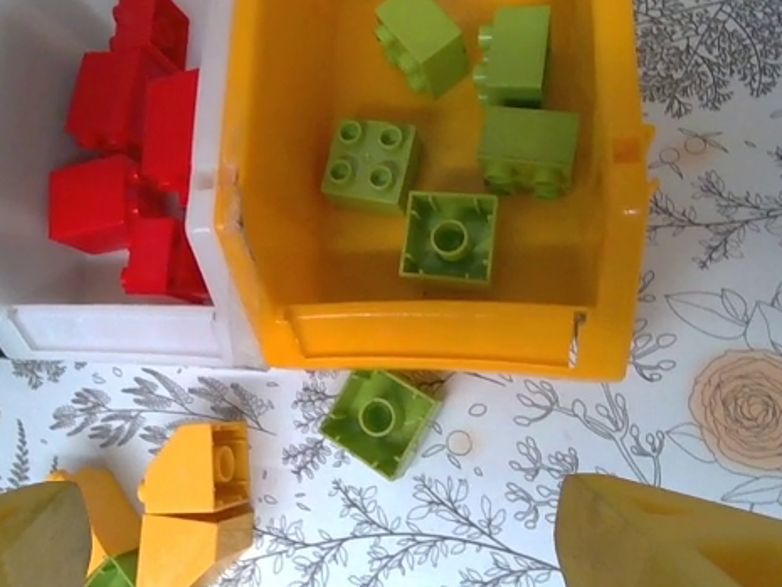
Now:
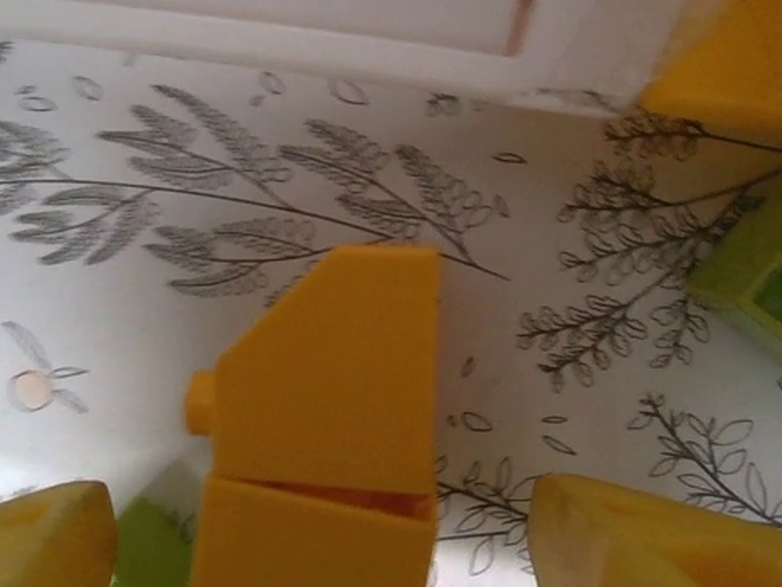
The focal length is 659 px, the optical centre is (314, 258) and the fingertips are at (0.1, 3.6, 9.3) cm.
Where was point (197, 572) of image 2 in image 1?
[142, 553]
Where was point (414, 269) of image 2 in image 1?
[203, 431]
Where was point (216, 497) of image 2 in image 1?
[147, 522]
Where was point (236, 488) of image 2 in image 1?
[154, 518]
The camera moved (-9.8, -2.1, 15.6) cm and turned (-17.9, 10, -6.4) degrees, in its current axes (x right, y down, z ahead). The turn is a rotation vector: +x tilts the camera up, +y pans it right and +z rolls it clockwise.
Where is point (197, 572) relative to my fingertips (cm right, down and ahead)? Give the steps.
Same point in image 1: (142, 553)
Lens distortion: small
Without the rotation = (142, 553) rotated by (17.9, -10, 6.4) degrees = (11, 314)
Disparity in y = 314 - 572 = -258 px
Pixels from centre = 314 - 258 = 56 px
Depth = (focal length · move down - pixels from centre · move ahead) / disparity = (659 · (-2.1) - 56 · 15.6) / (-258) = (-1383.9 - 873.6) / (-258) = -2257.5 / (-258) = 8.8 cm
Right of the camera = (x - centre x) · depth / focal length = (197 - 314) · 8.8 / 659 = -1.6 cm
Down from the camera = (y - centre y) · depth / focal length = (572 - 258) · 8.8 / 659 = 4.2 cm
Offset = (right, down, depth) - fingertips = (-1.6, 4.2, 8.8) - (0.1, 3.6, 9.3) = (-1.7, 0.6, -0.5) cm
Would the fingertips close on that exact spot? yes
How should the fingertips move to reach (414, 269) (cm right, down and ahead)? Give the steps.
Same point in image 1: (203, 431)
Lens distortion: small
Without the rotation = (203, 431) rotated by (17.9, -10, 6.4) degrees = (77, 204)
Disparity in x = 77 - 414 = -337 px
Pixels from centre = 77 - 314 = -237 px
Depth = (focal length · move right - pixels from centre · move ahead) / disparity = (659 · (-9.8) - (-237) · 15.6) / (-337) = (-6458.2 - (-3697.2)) / (-337) = -2761 / (-337) = 8.2 cm
Right of the camera = (x - centre x) · depth / focal length = (414 - 314) · 8.2 / 659 = 1.2 cm
Down from the camera = (y - centre y) · depth / focal length = (269 - 258) · 8.2 / 659 = 0.1 cm
Offset = (right, down, depth) - fingertips = (1.2, 0.1, 8.2) - (0.1, 3.6, 9.3) = (1.1, -3.5, -1.1) cm
Would the fingertips close on that exact spot? no
